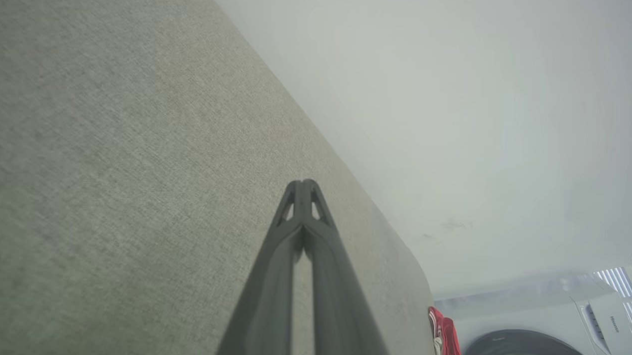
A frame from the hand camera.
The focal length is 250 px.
[request] distance from camera to pixel (399, 91)?
A. 58cm
B. 39cm
[reply] A
[request] Could you figure out which of pixel (124, 53) and pixel (521, 102) is farther away?
A. pixel (124, 53)
B. pixel (521, 102)
[reply] B
[request] closest to cam between pixel (312, 38) and pixel (462, 167)?
A. pixel (462, 167)
B. pixel (312, 38)
[reply] B
